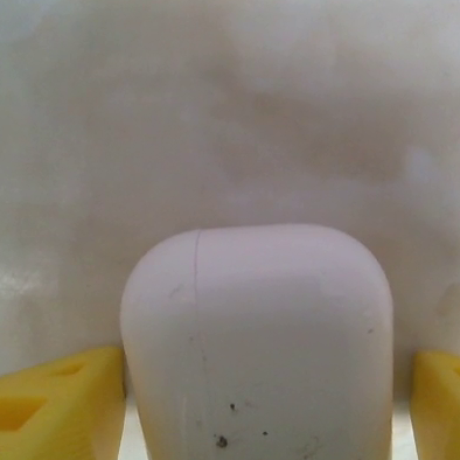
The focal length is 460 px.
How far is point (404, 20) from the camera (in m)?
0.073
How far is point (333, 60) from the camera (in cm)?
7.5
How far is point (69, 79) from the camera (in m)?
0.077
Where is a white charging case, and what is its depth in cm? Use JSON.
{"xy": [256, 327], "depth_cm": 6.8}
